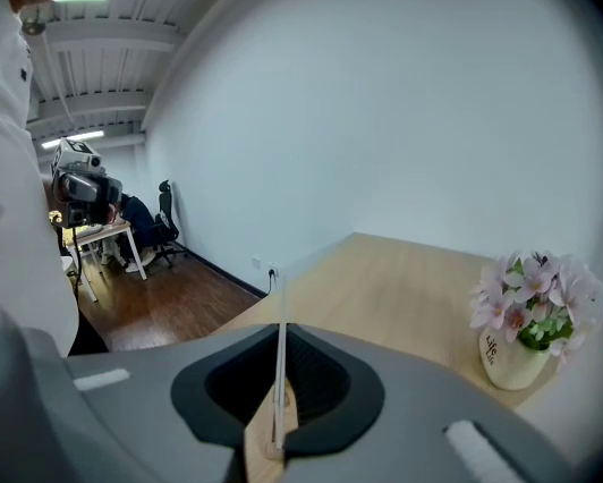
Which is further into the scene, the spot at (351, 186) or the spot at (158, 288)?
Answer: spot at (158, 288)
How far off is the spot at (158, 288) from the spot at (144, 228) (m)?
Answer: 0.91
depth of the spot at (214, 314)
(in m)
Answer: 1.30
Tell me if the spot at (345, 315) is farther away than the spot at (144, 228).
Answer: Nope
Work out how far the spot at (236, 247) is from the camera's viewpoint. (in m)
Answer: 1.47
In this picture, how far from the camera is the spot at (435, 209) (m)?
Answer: 0.57
